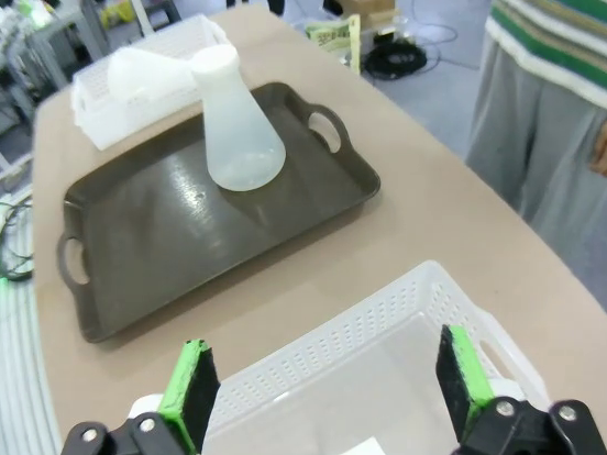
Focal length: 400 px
- Find which of the spot at [434, 29] and the spot at [105, 242] lies farther from the camera.
= spot at [434, 29]
- Along the viewing direction, how far away is the spot at [438, 28], in cm? Roughly is fine.
= 231
- Which is at a greater distance from the camera, the spot at [21, 185] or the standing flask @ [236, 126]?
= spot at [21, 185]
- Camera distance of the spot at [285, 273], in cm? Roughly is fine.
= 43
- what is distance of the spot at [258, 51] to the camera
Measure in cm. Roughly is fine.
= 72
